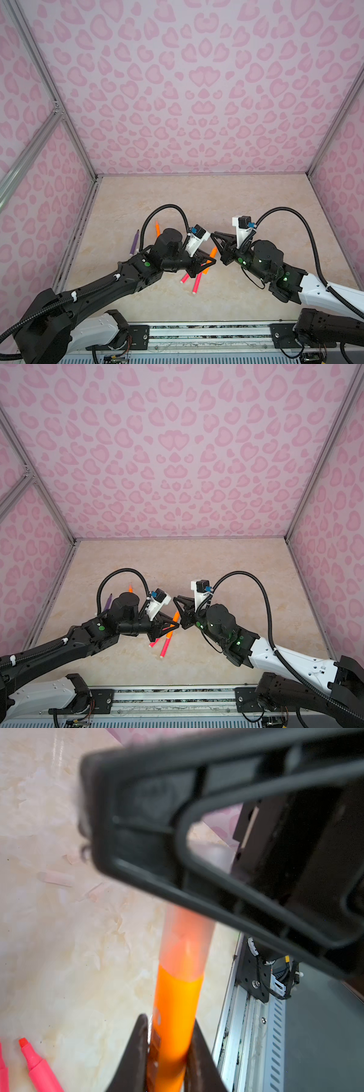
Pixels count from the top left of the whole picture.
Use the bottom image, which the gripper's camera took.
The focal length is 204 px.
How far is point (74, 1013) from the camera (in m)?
0.223
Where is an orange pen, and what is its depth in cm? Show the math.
Pixel: (176, 1018)
Opposite edges: (154, 997), (197, 1004)
Apparent span = √((197 - 154)² + (1004 - 997)²) = 44 px
Real span ≈ 1.4 cm
Depth = focal length · real span / apparent span = 204 · 1.4 / 44 = 6.5 cm
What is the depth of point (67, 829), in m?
0.334
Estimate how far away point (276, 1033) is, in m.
0.346
